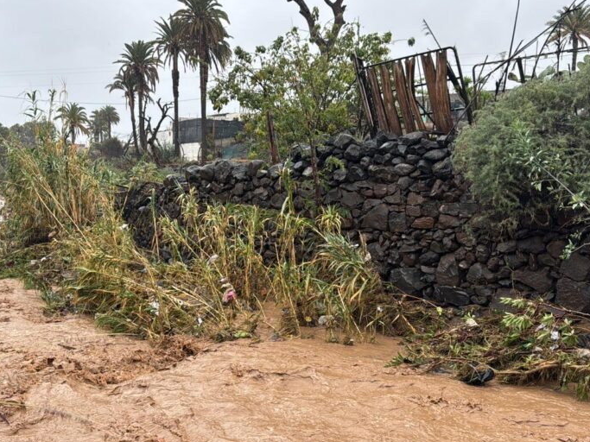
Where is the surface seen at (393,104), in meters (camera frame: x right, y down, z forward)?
(1.10, -1.33, 6.42)

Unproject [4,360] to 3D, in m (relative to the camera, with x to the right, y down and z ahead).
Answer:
(-2.27, 1.09, 4.13)

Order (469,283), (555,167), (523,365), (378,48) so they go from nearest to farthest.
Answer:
(523,365) → (555,167) → (469,283) → (378,48)

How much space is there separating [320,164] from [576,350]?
3.51 m

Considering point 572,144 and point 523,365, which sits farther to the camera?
point 572,144

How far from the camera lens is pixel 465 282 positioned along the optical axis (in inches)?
217

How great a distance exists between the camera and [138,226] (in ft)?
28.6

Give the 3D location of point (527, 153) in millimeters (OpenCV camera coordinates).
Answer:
(1820, -533, 4547)

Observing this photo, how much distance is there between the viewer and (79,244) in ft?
21.5

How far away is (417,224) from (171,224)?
2.84 meters

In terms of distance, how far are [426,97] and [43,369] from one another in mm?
6050

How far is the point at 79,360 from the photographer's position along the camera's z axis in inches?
165

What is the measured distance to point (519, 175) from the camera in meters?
4.73

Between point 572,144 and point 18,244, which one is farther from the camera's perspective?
point 18,244

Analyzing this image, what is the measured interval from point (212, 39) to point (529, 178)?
24.1 metres

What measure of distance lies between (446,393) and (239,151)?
2366cm

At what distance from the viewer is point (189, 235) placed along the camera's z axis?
7018mm

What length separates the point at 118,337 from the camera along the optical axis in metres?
4.99

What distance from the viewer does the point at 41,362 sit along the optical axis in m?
4.08

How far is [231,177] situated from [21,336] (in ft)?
11.7

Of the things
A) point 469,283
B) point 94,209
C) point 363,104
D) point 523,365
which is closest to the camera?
point 523,365

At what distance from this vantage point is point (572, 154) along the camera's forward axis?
4.74 m
